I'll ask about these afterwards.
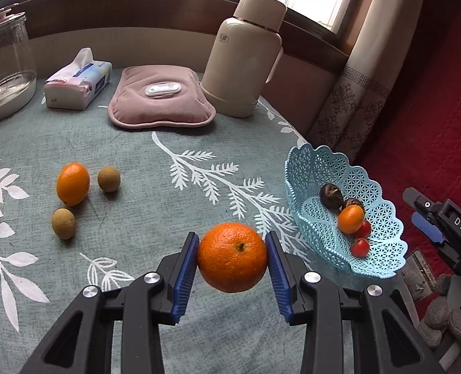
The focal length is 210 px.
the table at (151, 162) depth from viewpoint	24.8 cm
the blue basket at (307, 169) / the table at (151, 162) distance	21.6 cm
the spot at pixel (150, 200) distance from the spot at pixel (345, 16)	108.6 cm
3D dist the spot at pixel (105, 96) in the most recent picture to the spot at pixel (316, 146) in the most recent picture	89.2 cm
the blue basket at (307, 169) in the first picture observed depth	29.9 cm
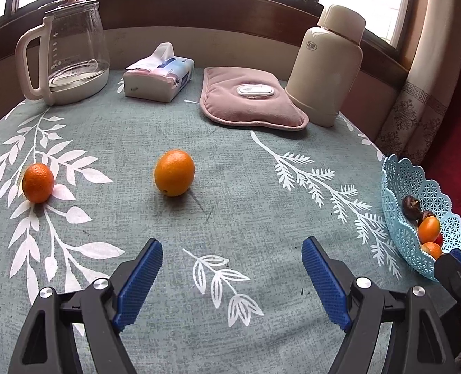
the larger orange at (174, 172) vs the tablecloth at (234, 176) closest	the larger orange
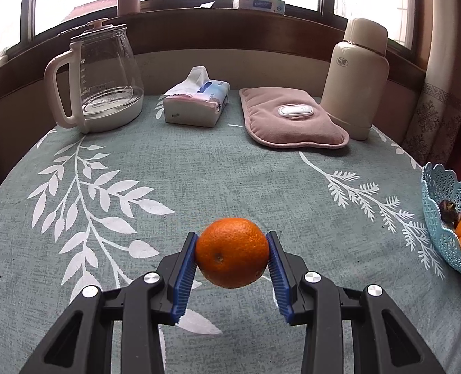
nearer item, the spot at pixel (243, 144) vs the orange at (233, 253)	the orange at (233, 253)
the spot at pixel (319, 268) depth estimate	16.6 cm
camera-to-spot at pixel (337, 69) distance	31.7 cm
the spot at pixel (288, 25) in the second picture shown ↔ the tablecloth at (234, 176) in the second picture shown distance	51.3 cm
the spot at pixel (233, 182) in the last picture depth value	24.3 cm
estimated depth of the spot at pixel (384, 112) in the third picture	65.1 cm
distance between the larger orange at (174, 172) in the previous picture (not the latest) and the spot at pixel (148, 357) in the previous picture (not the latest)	14.7 cm
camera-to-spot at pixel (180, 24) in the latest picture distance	40.0 cm
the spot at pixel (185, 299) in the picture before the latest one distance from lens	13.4 cm
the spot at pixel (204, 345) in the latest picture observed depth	11.7 cm
